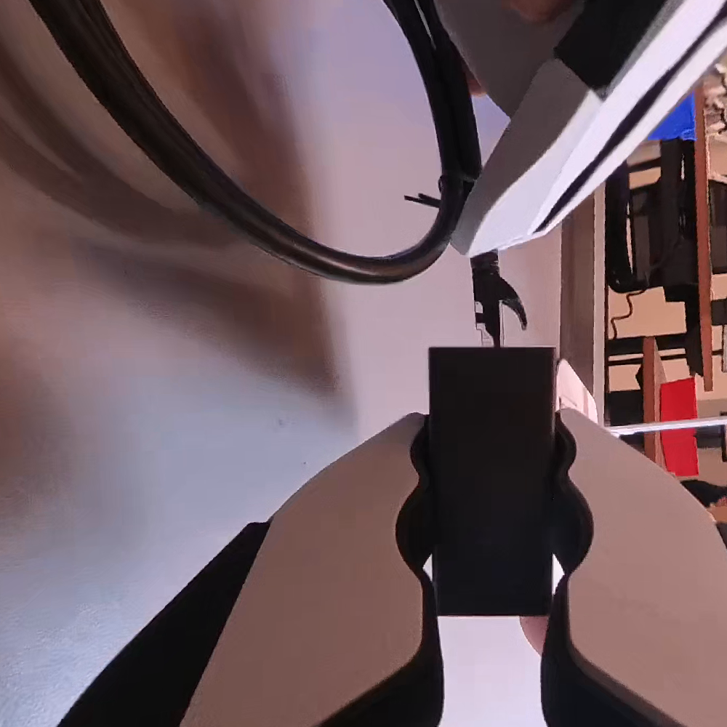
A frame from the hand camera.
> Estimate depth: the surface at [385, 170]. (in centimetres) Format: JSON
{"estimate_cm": 22.8}
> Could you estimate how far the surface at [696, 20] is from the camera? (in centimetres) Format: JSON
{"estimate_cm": 12.7}
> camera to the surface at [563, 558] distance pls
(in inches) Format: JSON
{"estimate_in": 3.8}
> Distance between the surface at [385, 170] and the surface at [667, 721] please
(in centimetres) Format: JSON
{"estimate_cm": 20.5}
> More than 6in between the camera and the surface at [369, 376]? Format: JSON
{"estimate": true}
